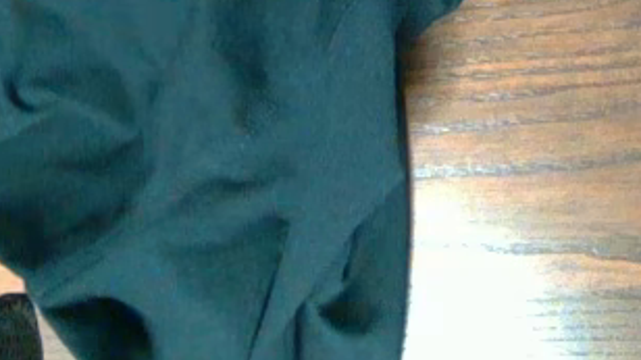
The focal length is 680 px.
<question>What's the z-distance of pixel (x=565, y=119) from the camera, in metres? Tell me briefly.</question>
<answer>The estimated depth of pixel (x=565, y=119) from the camera is 0.237 m.</answer>
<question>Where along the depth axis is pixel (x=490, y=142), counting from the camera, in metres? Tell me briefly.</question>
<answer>From the viewpoint of this photo, pixel (x=490, y=142) is 0.246 m away.</answer>
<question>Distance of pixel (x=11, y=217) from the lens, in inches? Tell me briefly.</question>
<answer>The z-distance from the camera to pixel (x=11, y=217) is 11.9 in.</answer>
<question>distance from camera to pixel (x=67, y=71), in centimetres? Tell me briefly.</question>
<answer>In camera coordinates, pixel (x=67, y=71) has a depth of 28.7 cm.</answer>
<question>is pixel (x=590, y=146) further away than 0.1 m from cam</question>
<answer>yes</answer>
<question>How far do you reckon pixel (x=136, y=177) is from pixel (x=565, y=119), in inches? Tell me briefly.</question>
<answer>Taking depth into account, pixel (x=136, y=177) and pixel (x=565, y=119) are 6.8 in apart.</answer>
